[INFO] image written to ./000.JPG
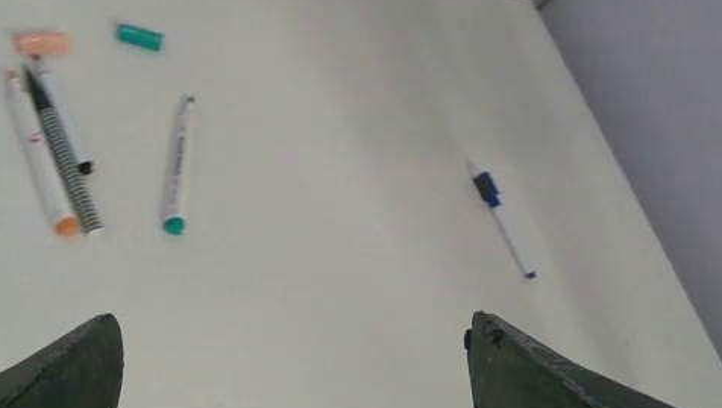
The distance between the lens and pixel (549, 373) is 0.11 m.
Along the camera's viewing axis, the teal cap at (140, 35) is 0.45 m out.
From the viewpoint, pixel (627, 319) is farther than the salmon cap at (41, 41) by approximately 0.25 m.
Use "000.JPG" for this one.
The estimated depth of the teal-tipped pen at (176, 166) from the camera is 0.42 m.
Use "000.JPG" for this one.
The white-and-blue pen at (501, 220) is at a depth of 0.61 m.
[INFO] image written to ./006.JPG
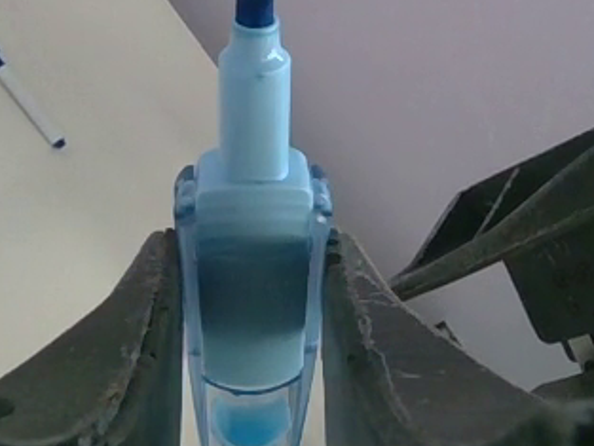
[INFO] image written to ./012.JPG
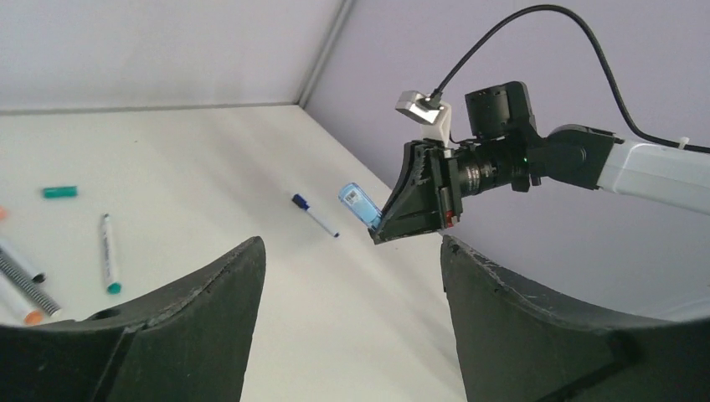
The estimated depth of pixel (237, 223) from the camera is 0.53 m.
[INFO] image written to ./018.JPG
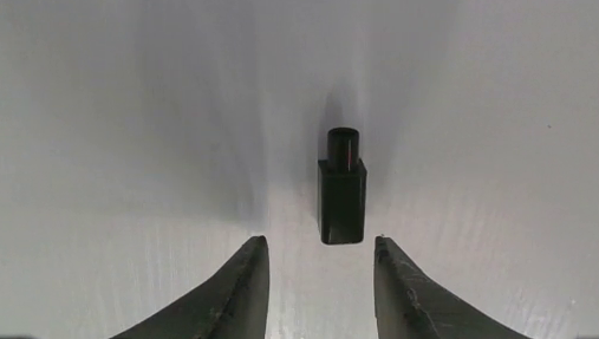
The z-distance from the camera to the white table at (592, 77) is 0.15 m.
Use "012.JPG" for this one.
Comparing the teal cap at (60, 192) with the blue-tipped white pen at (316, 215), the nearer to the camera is the teal cap.
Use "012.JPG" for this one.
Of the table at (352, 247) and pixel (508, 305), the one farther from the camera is the table at (352, 247).
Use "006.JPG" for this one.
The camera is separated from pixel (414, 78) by 0.79 m.
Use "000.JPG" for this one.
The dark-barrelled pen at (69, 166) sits 0.37 m from the camera.
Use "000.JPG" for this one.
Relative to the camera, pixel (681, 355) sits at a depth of 0.68 m.
